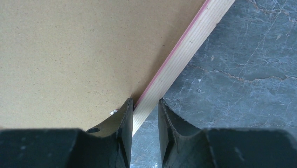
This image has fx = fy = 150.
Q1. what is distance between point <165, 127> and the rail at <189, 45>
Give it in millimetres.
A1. 72 mm

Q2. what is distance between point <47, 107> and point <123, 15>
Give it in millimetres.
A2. 129 mm

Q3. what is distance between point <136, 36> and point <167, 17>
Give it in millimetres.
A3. 29 mm

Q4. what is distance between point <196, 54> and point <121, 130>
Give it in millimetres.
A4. 102 mm

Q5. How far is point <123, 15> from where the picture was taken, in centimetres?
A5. 12.2 cm

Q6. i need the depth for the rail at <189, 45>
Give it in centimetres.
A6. 12.4 cm

